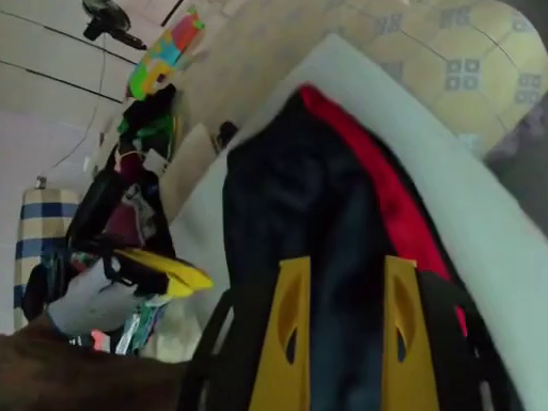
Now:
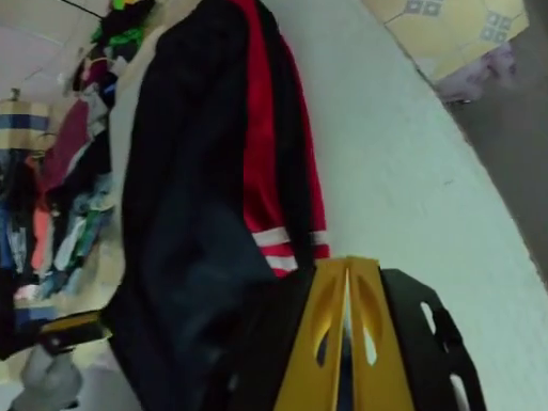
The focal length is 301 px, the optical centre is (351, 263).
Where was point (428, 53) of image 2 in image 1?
[473, 128]
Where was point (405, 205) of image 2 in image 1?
[533, 341]
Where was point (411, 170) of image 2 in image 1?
[536, 310]
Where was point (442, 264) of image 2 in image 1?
out of view
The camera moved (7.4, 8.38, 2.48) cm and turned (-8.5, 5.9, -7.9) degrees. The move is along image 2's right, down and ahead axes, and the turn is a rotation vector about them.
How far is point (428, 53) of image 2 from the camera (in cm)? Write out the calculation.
In image 1: (473, 128)
Lens distortion: too large to triangulate
Depth ≈ 45.4 cm
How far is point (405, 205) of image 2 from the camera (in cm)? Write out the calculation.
In image 1: (533, 341)
Lens distortion: too large to triangulate
Depth ≈ 19.7 cm
